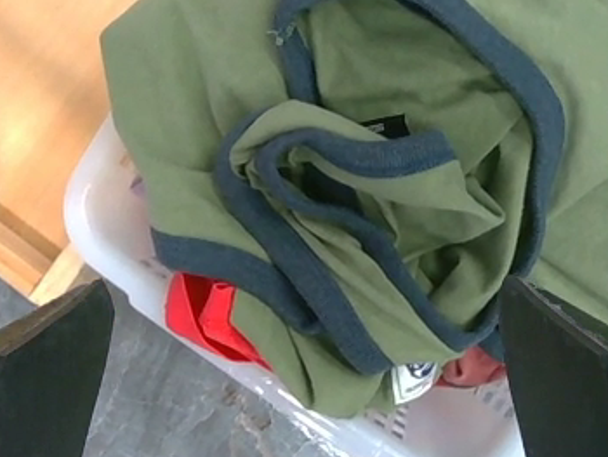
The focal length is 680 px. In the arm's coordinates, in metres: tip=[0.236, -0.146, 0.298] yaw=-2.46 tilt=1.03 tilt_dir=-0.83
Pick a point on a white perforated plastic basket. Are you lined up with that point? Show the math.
White perforated plastic basket: at (449, 443)
Spot straight below the gripper: (343, 305)
Error right in the image ≈ 0.047 m
Error up in the image ≈ -0.067 m
Image right, in the arm's axes = (cos(yaw), sin(yaw)) = (cos(-2.46), sin(-2.46)) = (-0.777, -0.630)
Image up, in the arm's axes = (-sin(yaw), cos(yaw)) = (0.630, -0.777)
Move = error right · image right + error up · image up = 0.047 · (-0.777, -0.630) + (-0.067) · (0.630, -0.777) = (-0.079, 0.022) m
Goal = tip + move = (0.236, -0.146) + (-0.079, 0.022) = (0.157, -0.124) m
Distance to move = √((-0.079)² + 0.022²) = 0.082 m
Lined up (within 0.02 m)? 0.082 ≥ 0.02, so no
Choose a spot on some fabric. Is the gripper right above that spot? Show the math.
Fabric: at (565, 33)
Spot straight below the gripper: (343, 305)
Error right in the image ≈ 0.089 m
Error up in the image ≈ 0.103 m
Image right, in the arm's axes = (cos(yaw), sin(yaw)) = (cos(-2.46), sin(-2.46)) = (-0.777, -0.630)
Image up, in the arm's axes = (-sin(yaw), cos(yaw)) = (0.630, -0.777)
Move = error right · image right + error up · image up = 0.089 · (-0.777, -0.630) + 0.103 · (0.630, -0.777) = (-0.004, -0.136) m
Goal = tip + move = (0.236, -0.146) + (-0.004, -0.136) = (0.232, -0.282) m
Distance to move = √((-0.004)² + (-0.136)²) = 0.136 m
Lined up (within 0.02 m)? 0.136 ≥ 0.02, so no
